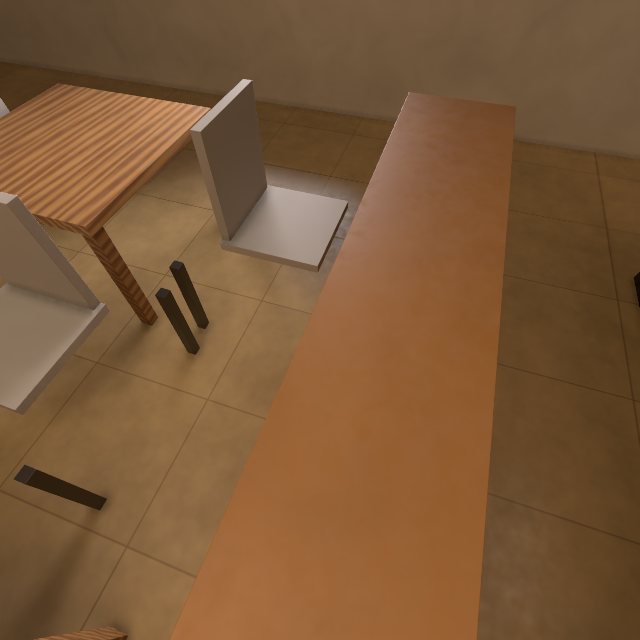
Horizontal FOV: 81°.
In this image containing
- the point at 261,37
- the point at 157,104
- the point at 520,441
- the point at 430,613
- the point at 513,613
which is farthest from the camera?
the point at 261,37

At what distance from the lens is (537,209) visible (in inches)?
95.87

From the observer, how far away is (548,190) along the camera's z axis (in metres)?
2.551

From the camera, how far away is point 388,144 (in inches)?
41.64

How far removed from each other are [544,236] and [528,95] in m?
1.168

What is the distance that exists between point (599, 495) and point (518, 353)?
642 millimetres

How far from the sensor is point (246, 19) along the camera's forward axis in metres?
2.882

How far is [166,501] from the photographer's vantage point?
1.440 metres

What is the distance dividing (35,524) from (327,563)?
1.484 m

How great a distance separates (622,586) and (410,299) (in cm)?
138.1

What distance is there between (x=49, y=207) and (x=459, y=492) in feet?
5.488

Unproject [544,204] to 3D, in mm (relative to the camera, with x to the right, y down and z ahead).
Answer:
(1479, -761, 2464)

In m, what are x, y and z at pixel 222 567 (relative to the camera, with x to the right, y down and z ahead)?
(-0.124, 0.315, 0.477)

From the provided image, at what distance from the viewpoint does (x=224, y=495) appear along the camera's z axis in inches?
57.09

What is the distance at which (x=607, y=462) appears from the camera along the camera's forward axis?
1506 mm

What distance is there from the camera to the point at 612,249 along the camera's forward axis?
2.213m

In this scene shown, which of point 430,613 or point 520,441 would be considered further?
point 520,441

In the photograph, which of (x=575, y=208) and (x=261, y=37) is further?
(x=261, y=37)

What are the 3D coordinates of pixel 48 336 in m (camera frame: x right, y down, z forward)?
(-0.954, 0.058, 1.314)

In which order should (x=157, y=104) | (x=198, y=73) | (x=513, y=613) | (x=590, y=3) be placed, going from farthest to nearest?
(x=198, y=73), (x=590, y=3), (x=157, y=104), (x=513, y=613)

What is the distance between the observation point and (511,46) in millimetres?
2494

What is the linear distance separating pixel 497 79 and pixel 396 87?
0.719 meters

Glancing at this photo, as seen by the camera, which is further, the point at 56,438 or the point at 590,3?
the point at 590,3
